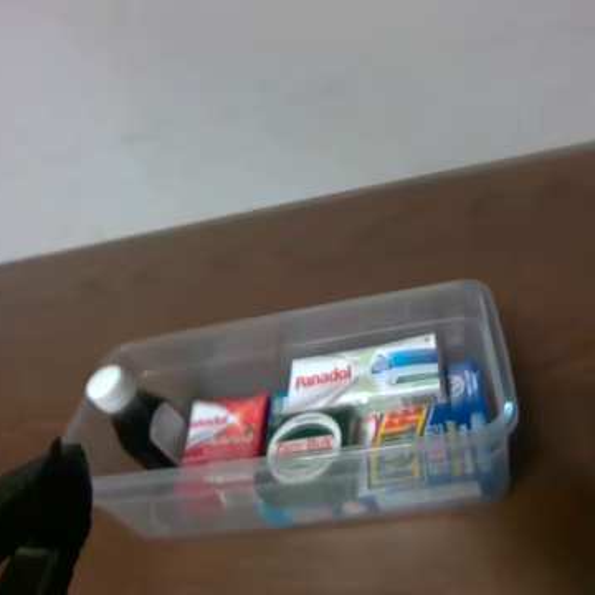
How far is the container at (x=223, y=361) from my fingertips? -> 38.0 centimeters.
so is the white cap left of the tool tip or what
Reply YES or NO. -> YES.
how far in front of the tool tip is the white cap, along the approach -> 25.9 centimeters.
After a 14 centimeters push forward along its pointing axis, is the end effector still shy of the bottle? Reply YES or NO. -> YES.
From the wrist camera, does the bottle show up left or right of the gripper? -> Left.
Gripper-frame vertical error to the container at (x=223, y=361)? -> Down: 17.0 centimeters.
